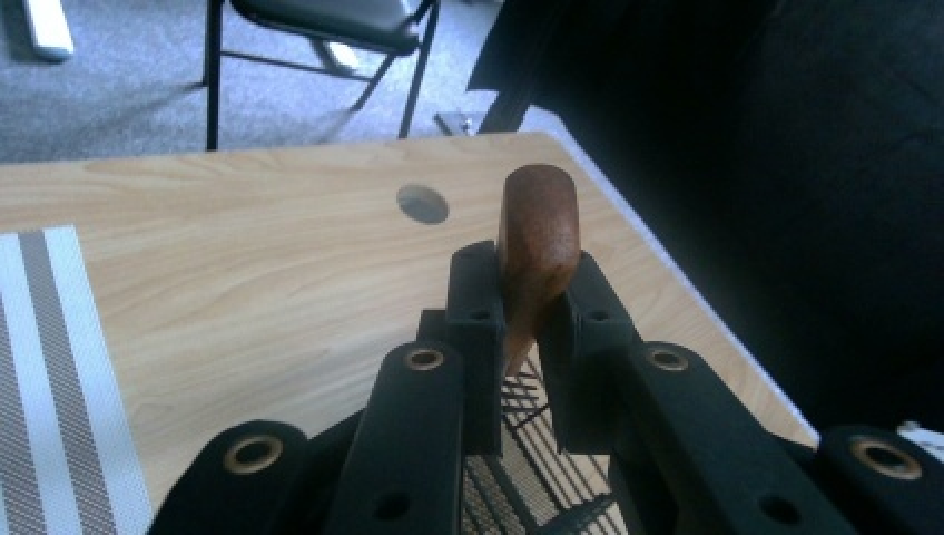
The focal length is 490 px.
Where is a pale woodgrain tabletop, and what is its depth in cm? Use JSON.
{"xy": [277, 277], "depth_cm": 33.4}
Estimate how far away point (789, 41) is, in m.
1.11
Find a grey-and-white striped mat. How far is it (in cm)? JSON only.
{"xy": [52, 368], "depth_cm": 24.7}
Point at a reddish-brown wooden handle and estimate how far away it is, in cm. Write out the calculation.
Position in the image: (537, 253)
Edge pixels: (500, 271), (576, 266)
Span in pixels = sqrt((576 - 500)^2 + (271 - 266)^2) = 76 px
True span: about 1.3 cm
Depth = focal length * true span / span in pixels = 490 * 1.3 / 76 = 8.4 cm
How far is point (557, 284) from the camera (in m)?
0.09
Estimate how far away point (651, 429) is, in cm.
6.2
